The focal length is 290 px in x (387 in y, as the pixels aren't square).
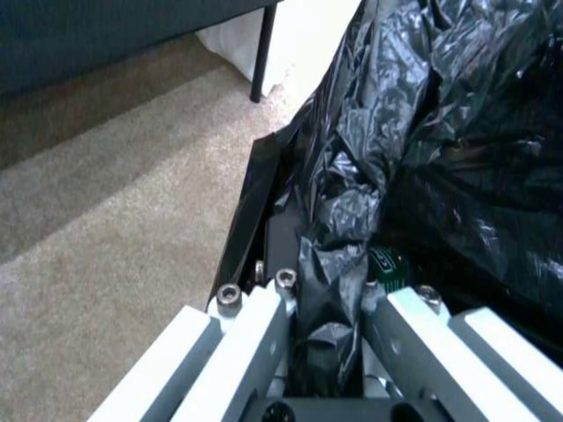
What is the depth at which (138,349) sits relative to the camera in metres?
0.363

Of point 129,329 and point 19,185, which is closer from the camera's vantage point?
point 129,329

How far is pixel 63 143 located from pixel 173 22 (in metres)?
0.263

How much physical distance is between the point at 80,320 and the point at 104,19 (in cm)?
27.5

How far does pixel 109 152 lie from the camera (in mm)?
493

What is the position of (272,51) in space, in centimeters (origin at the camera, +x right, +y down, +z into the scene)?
(-2.1, -25.7, 62.6)

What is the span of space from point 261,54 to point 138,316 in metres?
0.450

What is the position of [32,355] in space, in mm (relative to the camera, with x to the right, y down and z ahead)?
(-292, 130, 327)

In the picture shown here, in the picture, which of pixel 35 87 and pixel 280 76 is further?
pixel 280 76

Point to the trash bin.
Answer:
[464, 147]

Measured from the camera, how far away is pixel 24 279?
14.25 inches

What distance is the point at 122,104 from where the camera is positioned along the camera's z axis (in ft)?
1.824

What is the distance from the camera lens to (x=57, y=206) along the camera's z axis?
421 millimetres

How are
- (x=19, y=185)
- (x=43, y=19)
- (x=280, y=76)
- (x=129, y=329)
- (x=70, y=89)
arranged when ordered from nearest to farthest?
(x=43, y=19) < (x=129, y=329) < (x=19, y=185) < (x=70, y=89) < (x=280, y=76)

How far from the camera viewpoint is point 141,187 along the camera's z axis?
1.567 feet

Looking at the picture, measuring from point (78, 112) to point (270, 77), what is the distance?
1.270 feet

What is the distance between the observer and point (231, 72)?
2.302ft

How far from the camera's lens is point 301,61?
82.2cm
